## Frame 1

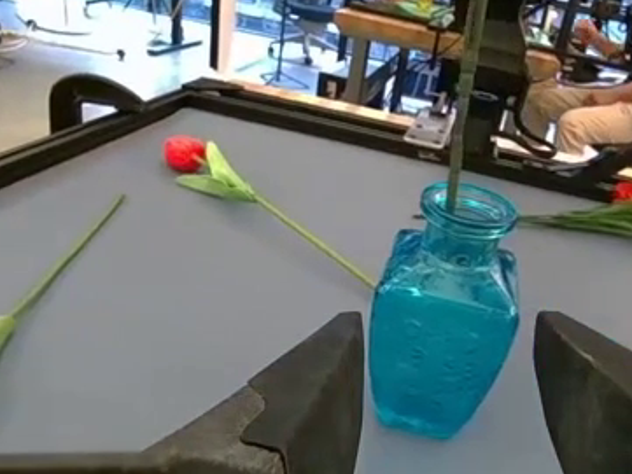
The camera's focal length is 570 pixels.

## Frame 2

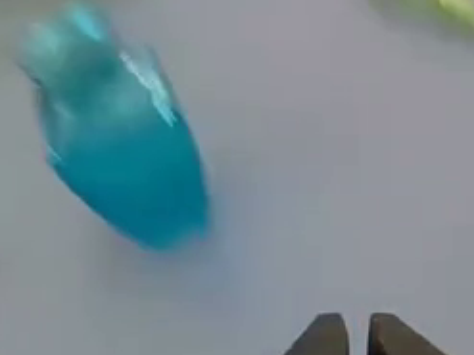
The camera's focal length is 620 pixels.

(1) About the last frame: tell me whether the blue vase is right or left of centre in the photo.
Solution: left
